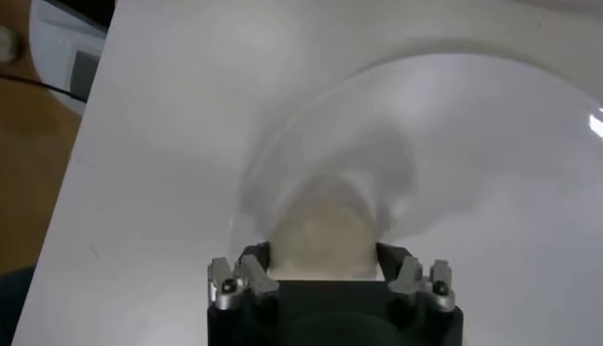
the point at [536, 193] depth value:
22.4 centimeters
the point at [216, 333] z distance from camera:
13.2 centimeters
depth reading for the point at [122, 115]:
26.3 centimeters
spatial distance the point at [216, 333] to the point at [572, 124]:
25.8 centimeters
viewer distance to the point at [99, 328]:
25.8 centimeters
